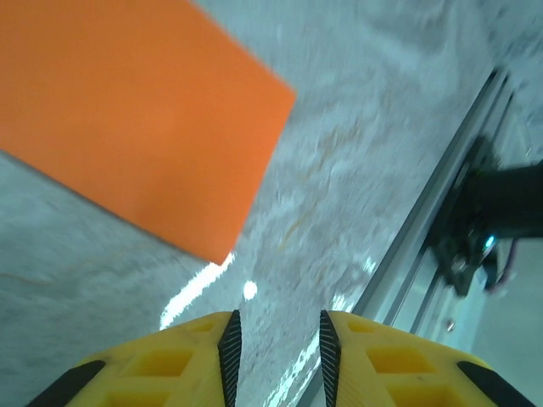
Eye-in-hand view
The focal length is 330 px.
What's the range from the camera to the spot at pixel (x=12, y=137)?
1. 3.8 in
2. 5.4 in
1
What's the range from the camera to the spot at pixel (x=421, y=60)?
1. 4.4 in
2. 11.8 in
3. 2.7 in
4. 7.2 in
2
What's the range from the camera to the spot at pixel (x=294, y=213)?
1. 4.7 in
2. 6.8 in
2
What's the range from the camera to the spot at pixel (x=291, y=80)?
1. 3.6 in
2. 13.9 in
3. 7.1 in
3
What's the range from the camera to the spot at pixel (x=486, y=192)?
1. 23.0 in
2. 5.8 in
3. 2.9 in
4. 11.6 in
4
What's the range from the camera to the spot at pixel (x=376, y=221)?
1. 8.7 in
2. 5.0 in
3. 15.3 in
1
